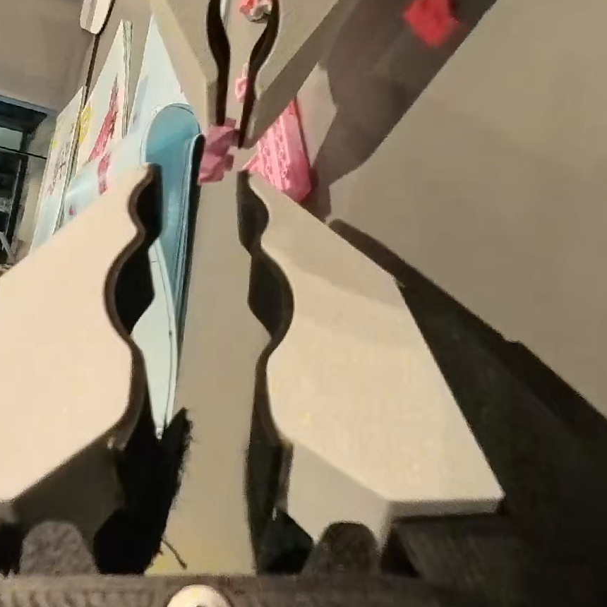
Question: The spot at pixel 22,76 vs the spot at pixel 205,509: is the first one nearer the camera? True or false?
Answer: false

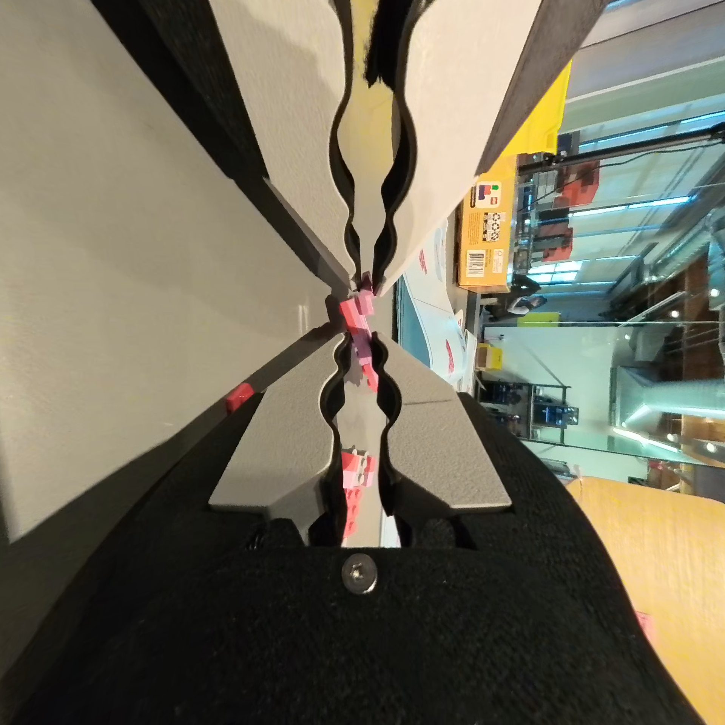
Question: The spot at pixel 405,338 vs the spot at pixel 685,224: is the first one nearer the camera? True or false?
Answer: true

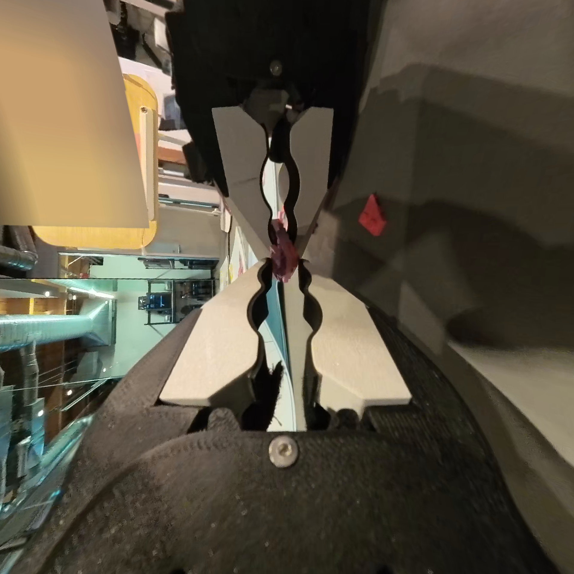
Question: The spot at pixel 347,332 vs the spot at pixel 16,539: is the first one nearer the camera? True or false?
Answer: true

